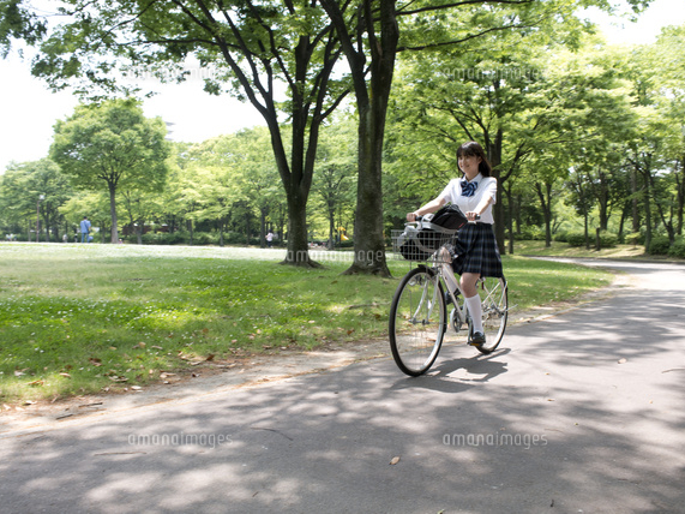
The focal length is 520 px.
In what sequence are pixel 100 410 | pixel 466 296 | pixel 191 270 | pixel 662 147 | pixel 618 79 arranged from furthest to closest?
pixel 662 147 → pixel 618 79 → pixel 191 270 → pixel 466 296 → pixel 100 410

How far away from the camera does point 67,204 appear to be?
178ft

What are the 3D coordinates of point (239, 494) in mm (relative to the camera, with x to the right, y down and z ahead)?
(-520, 1193, 2592)

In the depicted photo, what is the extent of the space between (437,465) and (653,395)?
223cm

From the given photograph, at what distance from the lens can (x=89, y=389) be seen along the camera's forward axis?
4655 millimetres

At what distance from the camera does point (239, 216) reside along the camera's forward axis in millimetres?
54605

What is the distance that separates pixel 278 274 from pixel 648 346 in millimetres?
8300

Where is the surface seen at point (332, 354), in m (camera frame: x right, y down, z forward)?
(-0.11, 1.15, 6.08)

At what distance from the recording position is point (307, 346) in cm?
642

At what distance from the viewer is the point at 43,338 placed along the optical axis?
225 inches

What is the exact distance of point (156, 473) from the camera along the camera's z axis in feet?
9.30

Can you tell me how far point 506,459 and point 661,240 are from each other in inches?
1392

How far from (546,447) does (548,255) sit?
4259 centimetres

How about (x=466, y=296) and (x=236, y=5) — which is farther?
(x=236, y=5)

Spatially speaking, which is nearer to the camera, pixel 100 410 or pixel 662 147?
pixel 100 410

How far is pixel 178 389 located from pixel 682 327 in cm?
663

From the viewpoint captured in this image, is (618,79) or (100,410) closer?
(100,410)

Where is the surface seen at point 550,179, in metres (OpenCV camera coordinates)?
(10.98, -4.09, 27.42)

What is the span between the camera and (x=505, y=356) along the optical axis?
5546mm

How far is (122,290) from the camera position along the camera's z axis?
940 cm

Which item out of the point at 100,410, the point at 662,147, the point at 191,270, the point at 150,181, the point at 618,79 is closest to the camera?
the point at 100,410

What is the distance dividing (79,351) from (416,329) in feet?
11.7

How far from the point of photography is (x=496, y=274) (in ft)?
16.6
